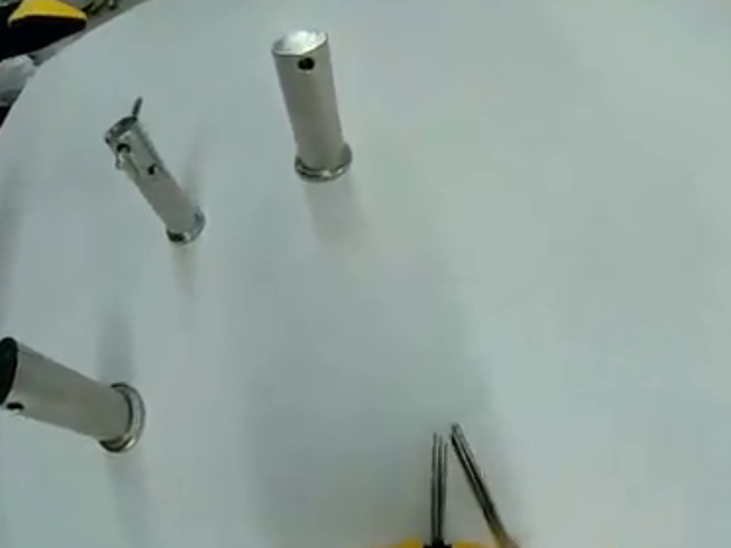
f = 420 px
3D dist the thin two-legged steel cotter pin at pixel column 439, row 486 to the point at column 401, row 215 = 10.3cm
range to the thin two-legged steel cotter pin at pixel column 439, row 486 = 11.6cm
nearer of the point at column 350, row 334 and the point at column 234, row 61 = The point at column 350, row 334
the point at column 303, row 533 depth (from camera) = 11.2cm
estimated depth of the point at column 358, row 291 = 15.2cm
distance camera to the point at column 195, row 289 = 16.0cm
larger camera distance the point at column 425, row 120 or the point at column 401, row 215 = The point at column 425, row 120
